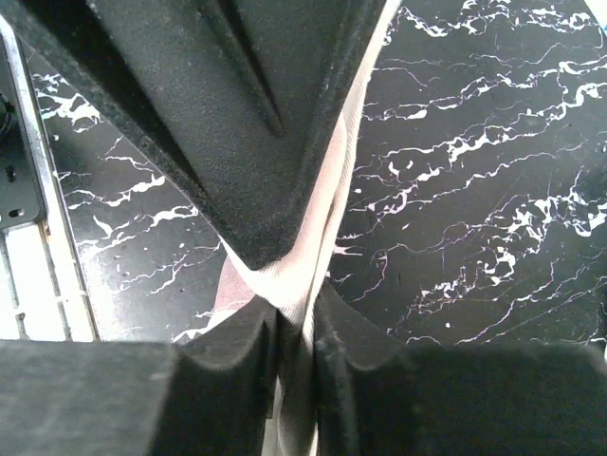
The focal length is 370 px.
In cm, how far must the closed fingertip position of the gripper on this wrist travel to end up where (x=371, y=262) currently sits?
21.7

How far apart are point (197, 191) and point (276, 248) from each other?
0.03 meters

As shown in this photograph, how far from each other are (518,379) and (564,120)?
544mm

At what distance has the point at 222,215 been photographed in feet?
0.27

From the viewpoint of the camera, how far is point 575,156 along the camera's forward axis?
17.42 inches

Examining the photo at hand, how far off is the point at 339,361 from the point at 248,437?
2.2cm

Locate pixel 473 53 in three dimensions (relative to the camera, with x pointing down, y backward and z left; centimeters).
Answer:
(-22.0, -45.4, -20.9)

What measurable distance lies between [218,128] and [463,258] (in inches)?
14.02

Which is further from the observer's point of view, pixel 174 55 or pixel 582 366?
pixel 174 55

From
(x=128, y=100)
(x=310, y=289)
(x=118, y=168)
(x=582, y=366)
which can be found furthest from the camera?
(x=118, y=168)

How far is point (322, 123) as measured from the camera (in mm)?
75

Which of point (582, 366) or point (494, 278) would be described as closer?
point (582, 366)

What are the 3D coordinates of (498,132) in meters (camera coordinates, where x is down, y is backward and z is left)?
(-0.116, -0.429, -0.226)

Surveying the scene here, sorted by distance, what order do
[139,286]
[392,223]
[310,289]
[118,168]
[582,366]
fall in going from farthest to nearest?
[392,223], [118,168], [139,286], [310,289], [582,366]

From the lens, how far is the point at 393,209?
37.5 cm

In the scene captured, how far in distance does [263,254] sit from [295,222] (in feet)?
0.04

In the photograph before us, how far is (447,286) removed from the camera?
365 millimetres

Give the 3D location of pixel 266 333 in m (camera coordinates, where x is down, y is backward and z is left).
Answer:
(0.024, -0.089, 0.009)

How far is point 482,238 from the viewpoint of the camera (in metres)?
0.39

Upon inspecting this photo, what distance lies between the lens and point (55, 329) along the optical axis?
29.1 centimetres

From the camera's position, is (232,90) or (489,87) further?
(489,87)

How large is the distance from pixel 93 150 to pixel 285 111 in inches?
12.78

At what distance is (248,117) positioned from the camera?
71mm

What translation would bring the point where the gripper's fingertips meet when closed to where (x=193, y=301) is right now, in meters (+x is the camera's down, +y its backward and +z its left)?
(0.039, -0.167, 0.091)

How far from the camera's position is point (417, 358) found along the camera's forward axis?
3.2 cm

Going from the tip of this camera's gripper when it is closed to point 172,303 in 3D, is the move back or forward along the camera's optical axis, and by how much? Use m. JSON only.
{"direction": "forward", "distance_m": 0.163}

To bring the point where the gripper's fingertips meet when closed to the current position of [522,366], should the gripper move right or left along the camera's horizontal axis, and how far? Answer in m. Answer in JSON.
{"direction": "right", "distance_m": 0.021}
